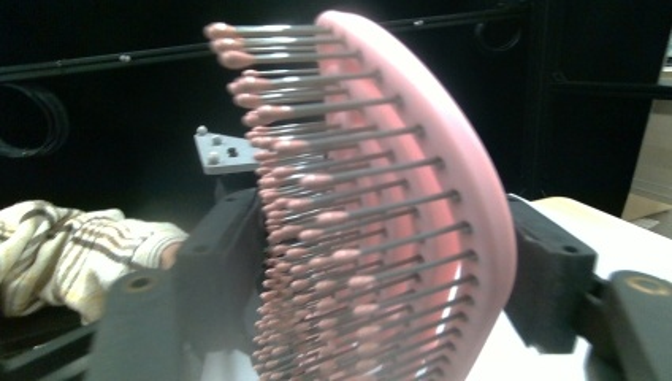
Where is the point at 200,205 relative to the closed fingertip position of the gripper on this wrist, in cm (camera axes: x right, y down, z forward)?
(-50.8, 5.3, 116.2)

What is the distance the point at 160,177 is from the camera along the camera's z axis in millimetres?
1207

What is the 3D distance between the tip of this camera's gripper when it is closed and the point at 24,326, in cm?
45.6

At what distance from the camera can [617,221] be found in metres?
0.512

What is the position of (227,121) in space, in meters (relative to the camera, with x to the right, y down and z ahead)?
(-0.380, -0.240, 1.213)

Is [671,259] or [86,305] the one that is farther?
[671,259]

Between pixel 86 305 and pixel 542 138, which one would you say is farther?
pixel 542 138

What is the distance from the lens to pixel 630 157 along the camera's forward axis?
1.098 meters

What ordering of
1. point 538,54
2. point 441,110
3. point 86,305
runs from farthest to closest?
point 538,54 > point 86,305 > point 441,110

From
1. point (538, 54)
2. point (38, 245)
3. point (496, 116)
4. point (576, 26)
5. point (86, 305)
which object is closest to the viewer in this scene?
point (86, 305)

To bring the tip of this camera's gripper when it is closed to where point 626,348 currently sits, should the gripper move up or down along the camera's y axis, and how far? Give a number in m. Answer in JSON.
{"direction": "down", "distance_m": 0.019}

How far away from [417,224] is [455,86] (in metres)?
1.475

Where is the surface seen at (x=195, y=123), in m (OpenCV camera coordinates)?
(-0.482, -0.230, 1.187)

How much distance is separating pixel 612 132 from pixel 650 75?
188mm

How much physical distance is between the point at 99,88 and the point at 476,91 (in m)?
1.386

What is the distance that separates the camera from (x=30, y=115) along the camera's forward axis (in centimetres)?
106.3

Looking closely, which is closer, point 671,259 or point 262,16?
point 671,259

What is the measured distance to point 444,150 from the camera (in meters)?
0.067

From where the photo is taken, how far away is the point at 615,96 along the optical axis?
3.566ft

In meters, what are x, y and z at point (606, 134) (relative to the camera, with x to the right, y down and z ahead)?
(0.909, -0.186, 1.146)

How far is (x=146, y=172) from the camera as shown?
1.190 meters

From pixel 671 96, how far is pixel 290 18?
1.158m

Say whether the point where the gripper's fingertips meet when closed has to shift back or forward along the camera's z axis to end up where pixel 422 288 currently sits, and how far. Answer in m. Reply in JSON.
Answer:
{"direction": "back", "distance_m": 0.041}

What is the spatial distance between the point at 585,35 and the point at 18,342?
158.0 centimetres

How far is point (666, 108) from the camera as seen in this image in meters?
1.268

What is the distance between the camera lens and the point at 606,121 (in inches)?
44.82

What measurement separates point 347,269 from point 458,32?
4.871ft
